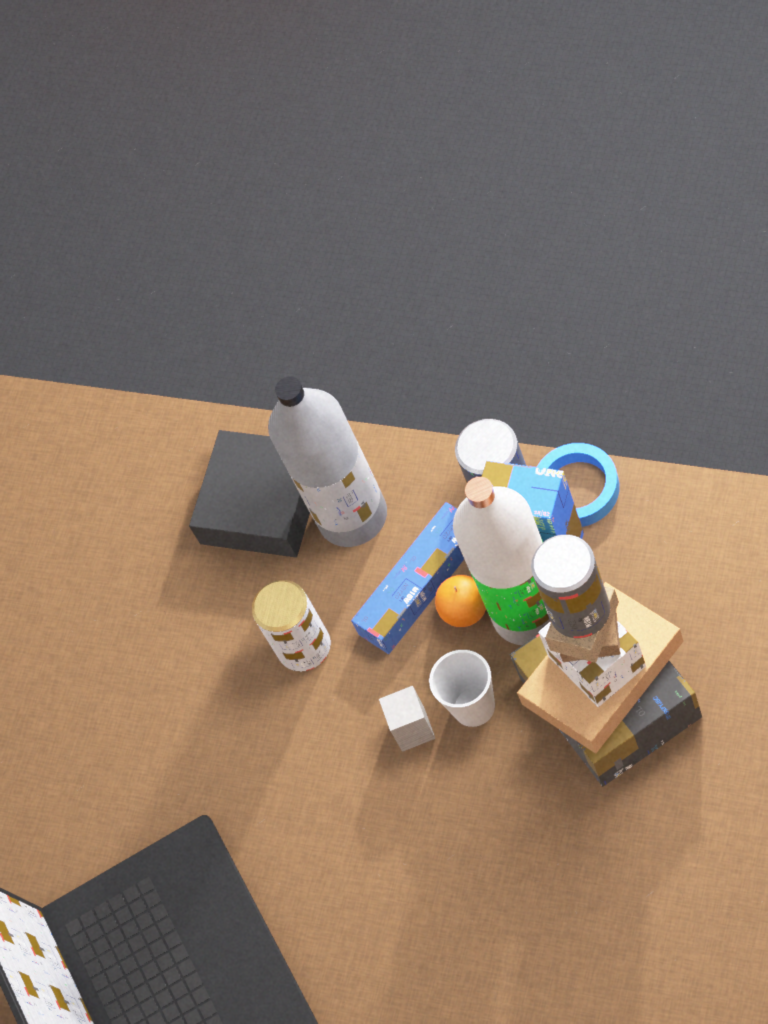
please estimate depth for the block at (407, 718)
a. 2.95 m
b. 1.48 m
a.
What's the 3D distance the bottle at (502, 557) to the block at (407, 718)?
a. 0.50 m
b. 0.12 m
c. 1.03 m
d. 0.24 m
d.
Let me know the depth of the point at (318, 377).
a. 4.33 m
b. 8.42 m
a.
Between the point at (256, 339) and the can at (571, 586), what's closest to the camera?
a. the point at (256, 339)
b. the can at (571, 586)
b.
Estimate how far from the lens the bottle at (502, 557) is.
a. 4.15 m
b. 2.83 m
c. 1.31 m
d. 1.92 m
b.
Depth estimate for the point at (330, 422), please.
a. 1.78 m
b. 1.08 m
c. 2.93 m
c.
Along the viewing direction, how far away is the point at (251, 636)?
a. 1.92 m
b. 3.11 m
b.
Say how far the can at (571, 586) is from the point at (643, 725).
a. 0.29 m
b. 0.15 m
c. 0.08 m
a.
